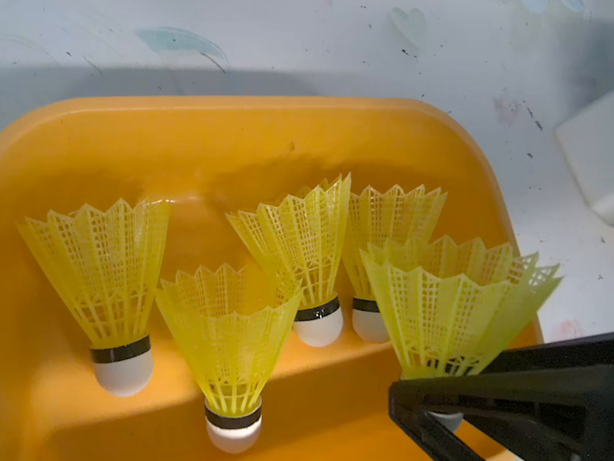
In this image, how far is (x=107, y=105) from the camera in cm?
14.5

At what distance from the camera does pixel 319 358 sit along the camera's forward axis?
9.05 inches

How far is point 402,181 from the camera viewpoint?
0.770 feet

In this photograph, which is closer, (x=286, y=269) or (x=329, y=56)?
(x=286, y=269)

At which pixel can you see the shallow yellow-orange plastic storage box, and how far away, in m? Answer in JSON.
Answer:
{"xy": [218, 111], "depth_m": 0.170}

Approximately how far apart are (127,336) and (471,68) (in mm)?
338

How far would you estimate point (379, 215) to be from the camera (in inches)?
8.52

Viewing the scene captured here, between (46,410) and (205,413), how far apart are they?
0.242 ft

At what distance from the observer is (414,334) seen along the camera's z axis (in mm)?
166

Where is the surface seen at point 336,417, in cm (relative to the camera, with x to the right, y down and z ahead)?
(1.5, 9.8, 22.6)

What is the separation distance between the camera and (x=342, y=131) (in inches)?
8.31

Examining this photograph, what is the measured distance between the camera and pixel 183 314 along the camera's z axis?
155 millimetres

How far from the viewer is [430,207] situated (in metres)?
0.220

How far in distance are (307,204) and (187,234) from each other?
6.8 cm

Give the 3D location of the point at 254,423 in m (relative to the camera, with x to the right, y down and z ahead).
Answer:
(-0.024, 0.082, 0.177)

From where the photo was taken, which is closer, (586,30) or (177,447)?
(177,447)

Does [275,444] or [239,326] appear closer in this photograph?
[239,326]

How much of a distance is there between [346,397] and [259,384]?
7.7cm
